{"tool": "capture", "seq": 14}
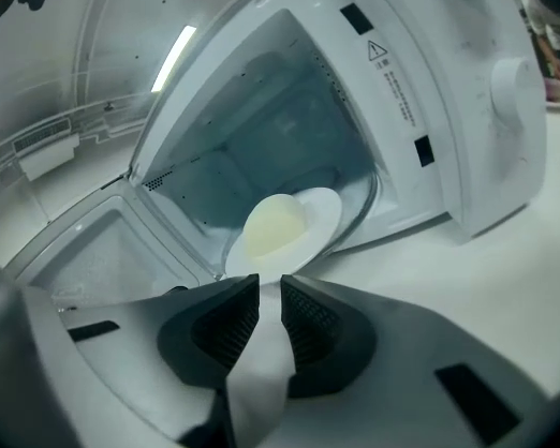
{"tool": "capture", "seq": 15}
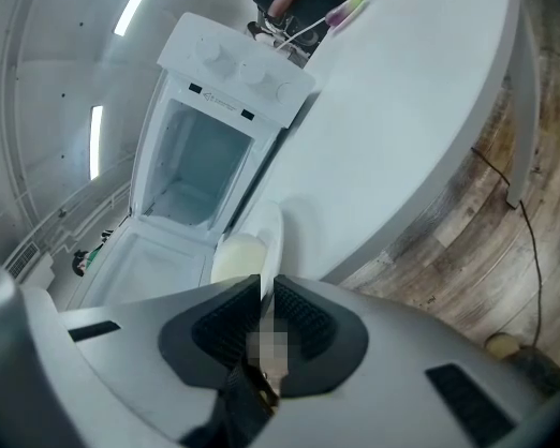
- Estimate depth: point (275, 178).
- The camera's distance to point (275, 178) comes out to 26.1 centimeters.
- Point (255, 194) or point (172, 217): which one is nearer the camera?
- Between point (172, 217) and point (255, 194), the nearer to the camera turns out to be point (255, 194).
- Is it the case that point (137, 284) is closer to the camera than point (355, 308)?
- Nope
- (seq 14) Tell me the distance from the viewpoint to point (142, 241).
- The z-distance from the camera to point (142, 241) is 19.2 centimeters.
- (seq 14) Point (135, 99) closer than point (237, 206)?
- Nope
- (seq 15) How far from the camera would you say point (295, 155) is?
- The camera is separated from point (295, 155) by 21.9 centimeters.
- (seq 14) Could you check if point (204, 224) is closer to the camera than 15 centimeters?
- Nope
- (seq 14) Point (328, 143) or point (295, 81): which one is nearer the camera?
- Of point (328, 143) and point (295, 81), nearest the camera position is point (295, 81).
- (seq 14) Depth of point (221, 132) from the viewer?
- The range from the camera to point (221, 132) is 30.1 centimeters.
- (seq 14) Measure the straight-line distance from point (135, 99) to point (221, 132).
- A string stretched from point (135, 99) to point (221, 132) would measure 350.4 centimeters.
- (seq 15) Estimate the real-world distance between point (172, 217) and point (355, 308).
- The distance of point (172, 217) from point (355, 308) is about 46.2 centimeters.
